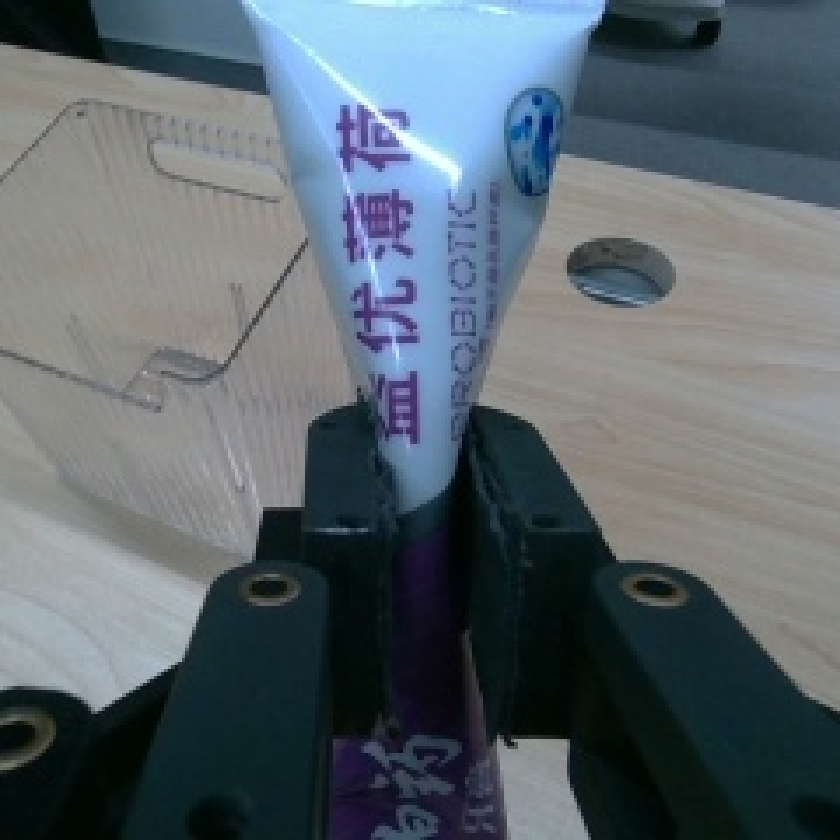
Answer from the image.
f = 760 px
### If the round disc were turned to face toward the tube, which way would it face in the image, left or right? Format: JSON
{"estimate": "left"}

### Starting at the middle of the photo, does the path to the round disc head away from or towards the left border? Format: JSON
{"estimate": "away from"}

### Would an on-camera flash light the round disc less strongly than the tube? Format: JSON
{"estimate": "yes"}

